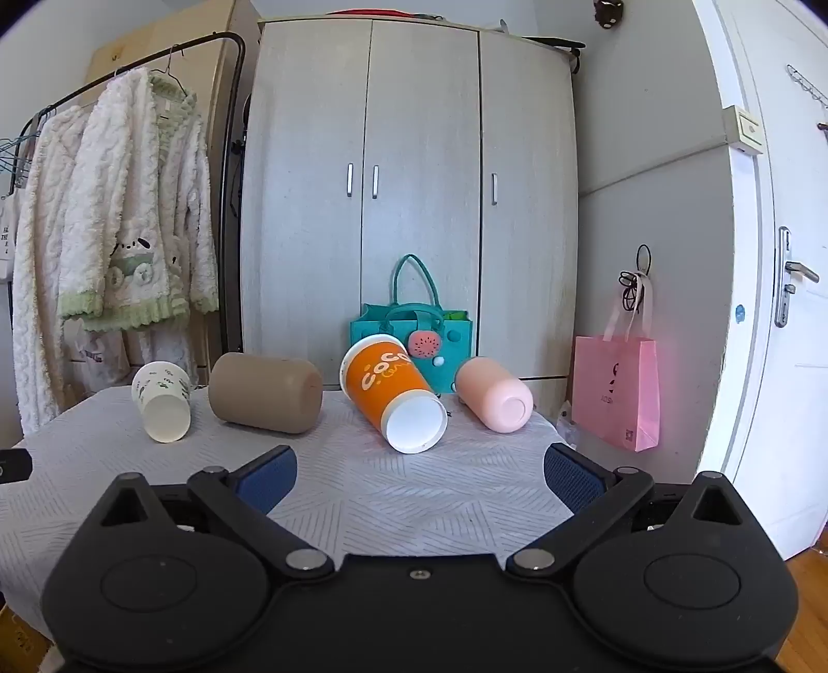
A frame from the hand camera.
Query: Suppose the image is mirrored across its horizontal midline. Is the pink paper bag near (616, 403) then left or right of centre? Format: JSON
Result: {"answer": "right"}
Query: If the camera were level and pointing due south, would the pink paper bag near (616, 403) be toward the west or east? Format: JSON
Result: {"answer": "west"}
